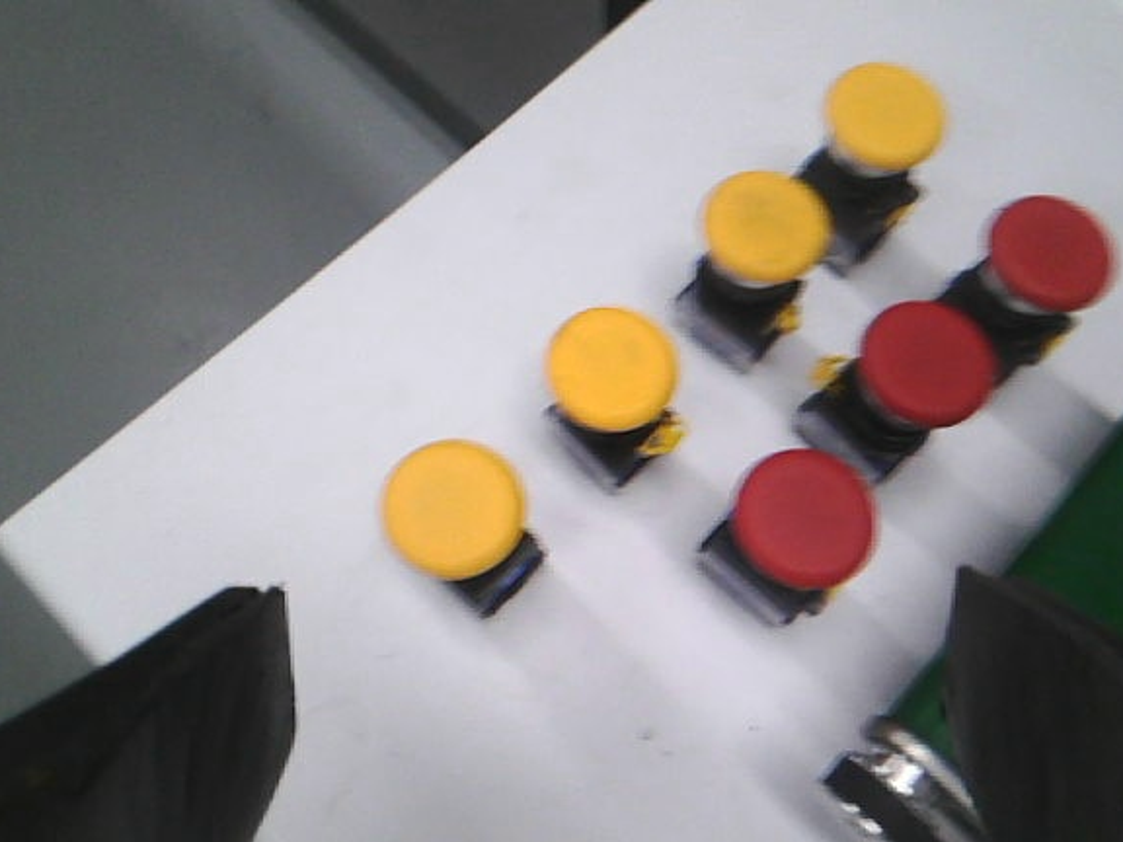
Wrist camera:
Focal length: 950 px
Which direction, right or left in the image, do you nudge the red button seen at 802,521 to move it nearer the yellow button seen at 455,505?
Left
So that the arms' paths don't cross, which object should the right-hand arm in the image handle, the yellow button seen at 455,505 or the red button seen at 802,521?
The red button
